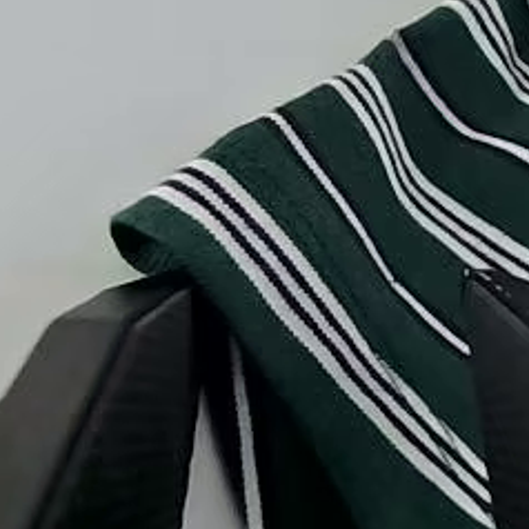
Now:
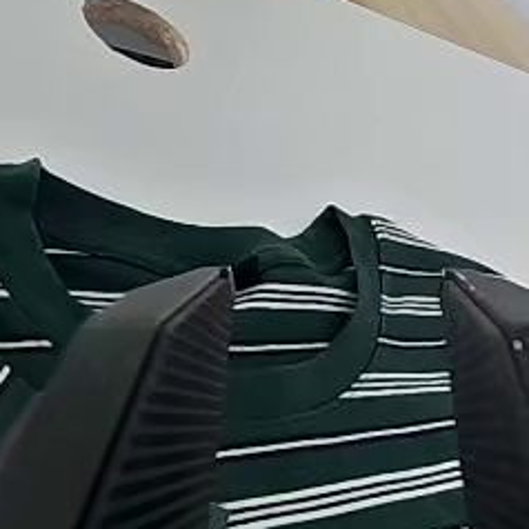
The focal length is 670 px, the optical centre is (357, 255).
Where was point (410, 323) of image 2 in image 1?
out of view
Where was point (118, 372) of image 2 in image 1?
on the gripper
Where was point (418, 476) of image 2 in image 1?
out of view
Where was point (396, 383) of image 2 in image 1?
out of view
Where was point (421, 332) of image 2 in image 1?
out of view
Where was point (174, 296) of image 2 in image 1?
on the gripper
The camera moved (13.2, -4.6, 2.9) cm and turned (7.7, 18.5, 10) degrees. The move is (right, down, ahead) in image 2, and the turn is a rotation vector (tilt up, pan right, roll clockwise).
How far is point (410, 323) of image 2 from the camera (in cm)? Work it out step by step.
Same point in image 1: out of view, so can't triangulate
Estimated depth ~ 27.4 cm
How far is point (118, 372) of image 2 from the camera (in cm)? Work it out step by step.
Same point in image 1: it moves with the camera, so can't triangulate
Estimated depth ~ 6.8 cm
